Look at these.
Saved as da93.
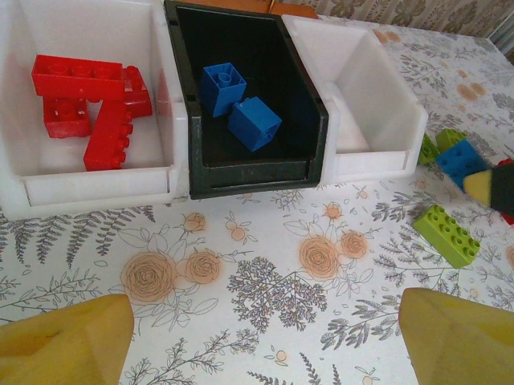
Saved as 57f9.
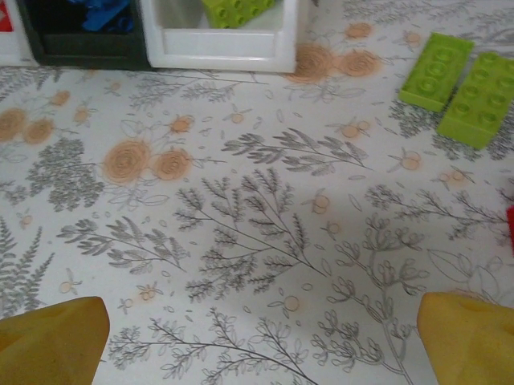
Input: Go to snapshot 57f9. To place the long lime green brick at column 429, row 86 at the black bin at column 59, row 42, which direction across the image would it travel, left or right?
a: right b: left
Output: b
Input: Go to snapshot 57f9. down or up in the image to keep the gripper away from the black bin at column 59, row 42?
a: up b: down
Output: b
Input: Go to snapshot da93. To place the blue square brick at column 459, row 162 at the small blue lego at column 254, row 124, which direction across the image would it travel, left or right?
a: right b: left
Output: b
